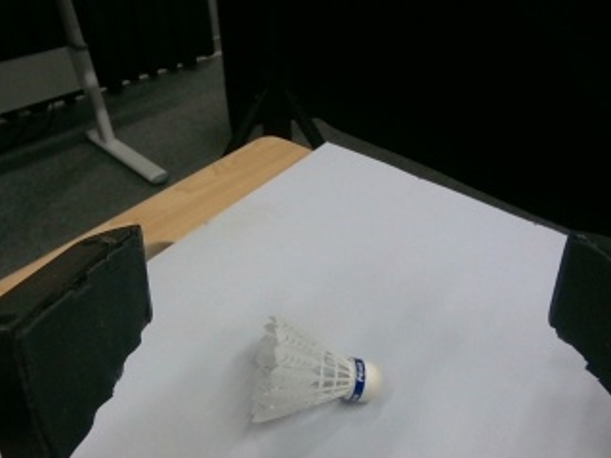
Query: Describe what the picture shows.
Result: A white shuttlecock lies on a white sheet covering a wooden table, with dark gripper fingers at both sides and a dark curtain-like backdrop behind.
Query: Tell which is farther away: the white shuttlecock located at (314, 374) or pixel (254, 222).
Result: pixel (254, 222)
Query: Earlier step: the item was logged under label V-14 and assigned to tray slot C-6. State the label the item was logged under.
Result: The item was logged under label V-14.
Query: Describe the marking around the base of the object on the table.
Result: There is a blue band with white lettering around it.
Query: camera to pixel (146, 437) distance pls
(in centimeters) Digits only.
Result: 24.4
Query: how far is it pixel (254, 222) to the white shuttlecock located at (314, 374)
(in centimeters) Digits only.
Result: 19.2
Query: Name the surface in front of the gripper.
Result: A white sheet on a wooden table
